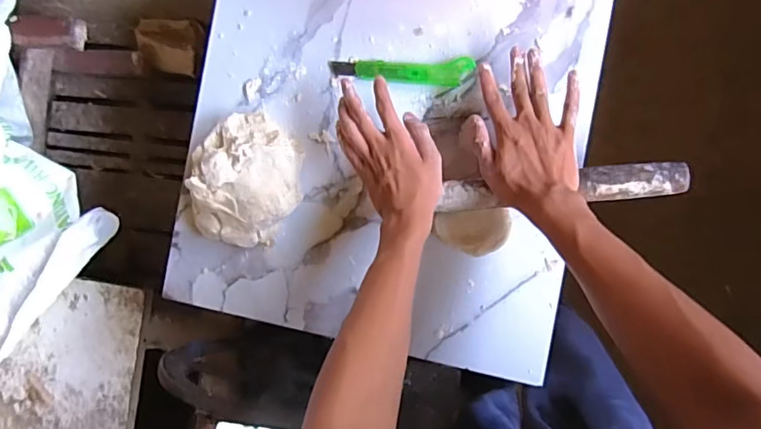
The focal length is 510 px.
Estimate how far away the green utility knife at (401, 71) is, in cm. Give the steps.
Opposite edges: (332, 73), (476, 68)
Actual span across the line of sight ≈ 17.4 cm
Apparent span = √((476 - 332)² + (73 - 68)²) = 144 px
Depth = focal length × actual span / apparent span = 510 × 17.4 / 144 = 61.6 cm
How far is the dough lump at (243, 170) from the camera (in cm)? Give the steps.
Opposite edges: (246, 112), (246, 248)
Actual span across the line of sight ≈ 16.4 cm
Apparent span = 248 - 112 = 136 px
Depth = focal length × actual span / apparent span = 510 × 16.4 / 136 = 61.5 cm
